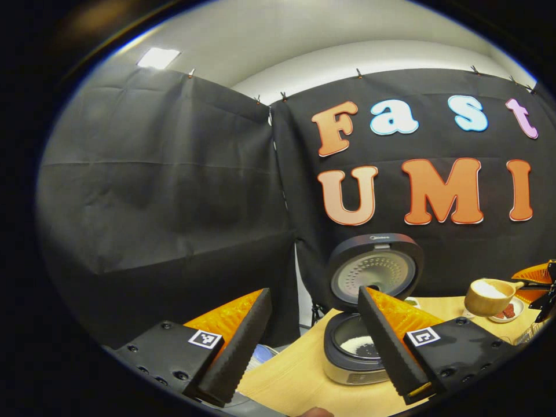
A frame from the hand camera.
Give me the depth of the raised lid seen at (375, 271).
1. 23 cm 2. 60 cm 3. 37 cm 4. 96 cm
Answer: 3.
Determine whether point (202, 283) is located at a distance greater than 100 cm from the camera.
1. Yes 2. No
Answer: 2.
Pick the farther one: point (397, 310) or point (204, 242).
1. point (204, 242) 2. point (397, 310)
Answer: 1.
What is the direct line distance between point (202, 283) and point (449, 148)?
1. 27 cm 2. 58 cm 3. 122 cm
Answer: 3.
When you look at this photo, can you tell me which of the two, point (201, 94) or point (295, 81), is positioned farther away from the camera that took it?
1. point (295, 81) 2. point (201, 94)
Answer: 1.
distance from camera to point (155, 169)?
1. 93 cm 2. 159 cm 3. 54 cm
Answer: 3.
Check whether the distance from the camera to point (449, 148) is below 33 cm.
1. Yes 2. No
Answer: 2.
